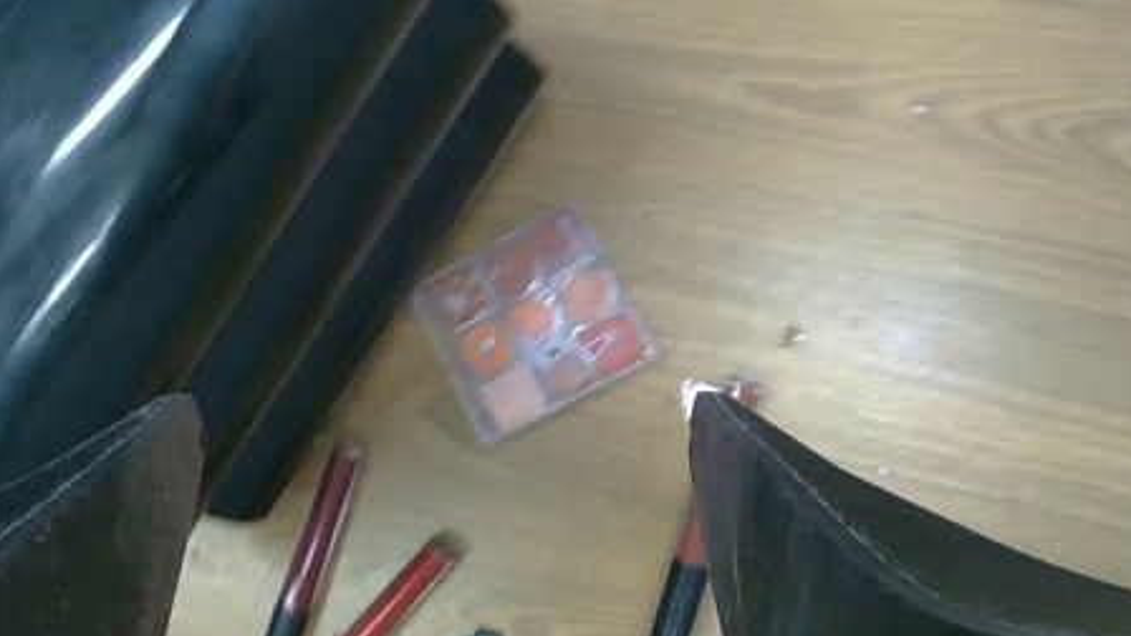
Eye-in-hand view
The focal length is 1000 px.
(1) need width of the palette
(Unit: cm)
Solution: approx. 7.0 centimeters
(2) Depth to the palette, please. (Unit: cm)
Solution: approx. 36.4 centimeters
